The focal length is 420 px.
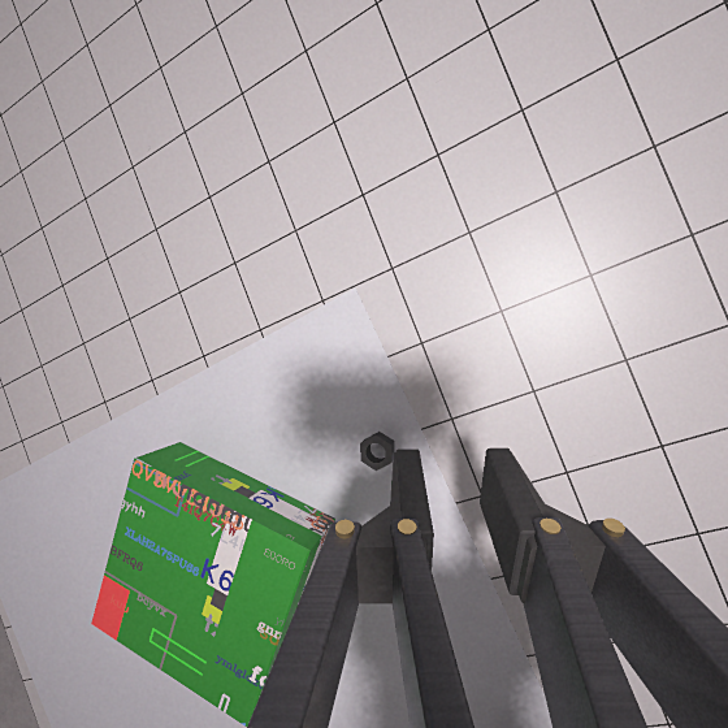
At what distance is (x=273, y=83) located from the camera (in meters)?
0.22

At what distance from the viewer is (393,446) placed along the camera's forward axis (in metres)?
0.21

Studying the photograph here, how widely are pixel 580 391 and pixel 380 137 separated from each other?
15.5 cm

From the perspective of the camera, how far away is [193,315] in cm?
24.3

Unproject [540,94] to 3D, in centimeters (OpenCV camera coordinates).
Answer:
(7.8, -12.0, 18.5)

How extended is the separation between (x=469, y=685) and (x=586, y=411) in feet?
0.50

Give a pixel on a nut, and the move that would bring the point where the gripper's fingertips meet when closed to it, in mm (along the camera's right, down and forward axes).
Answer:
(368, 454), offset (-26, 9, 77)

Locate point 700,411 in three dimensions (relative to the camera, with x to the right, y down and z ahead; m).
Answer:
(0.143, 0.020, 0.176)

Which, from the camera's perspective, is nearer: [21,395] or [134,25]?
[134,25]

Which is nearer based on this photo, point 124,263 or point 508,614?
point 508,614

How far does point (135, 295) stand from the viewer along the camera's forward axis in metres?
0.25

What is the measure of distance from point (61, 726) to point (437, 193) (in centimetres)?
43.4

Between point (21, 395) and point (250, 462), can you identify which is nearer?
point (250, 462)

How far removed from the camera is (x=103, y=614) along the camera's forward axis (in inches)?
9.05

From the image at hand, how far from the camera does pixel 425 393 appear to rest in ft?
0.68

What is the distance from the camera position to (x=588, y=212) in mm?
183

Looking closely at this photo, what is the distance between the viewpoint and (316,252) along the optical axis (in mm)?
219

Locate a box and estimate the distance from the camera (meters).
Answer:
(207, 573), 0.209 meters

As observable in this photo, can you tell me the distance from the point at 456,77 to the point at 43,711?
48.6 centimetres
